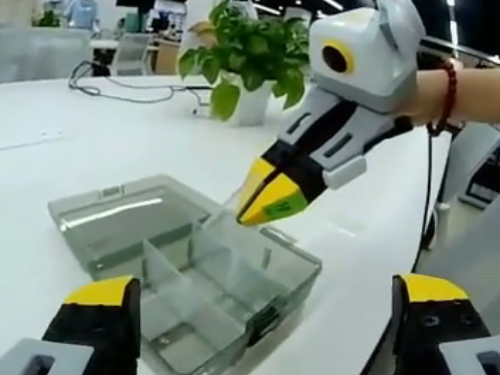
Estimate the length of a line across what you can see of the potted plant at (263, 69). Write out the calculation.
Actual size ≈ 28.8 cm
Endpoints: (191, 51), (303, 80)
Size in pixels = √((303 - 191)² + (80 - 51)²) = 116 px
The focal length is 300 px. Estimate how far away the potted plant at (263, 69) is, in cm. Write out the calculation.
Depth = focal length · actual size / size in pixels = 300 · 28.8 / 116 = 74.5 cm
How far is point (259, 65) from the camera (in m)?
0.698
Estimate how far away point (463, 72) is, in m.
0.228
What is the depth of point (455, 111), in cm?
23.6
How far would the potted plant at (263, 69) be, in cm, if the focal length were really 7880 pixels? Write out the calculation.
Depth = focal length · actual size / size in pixels = 7880 · 28.8 / 116 = 1956.4 cm
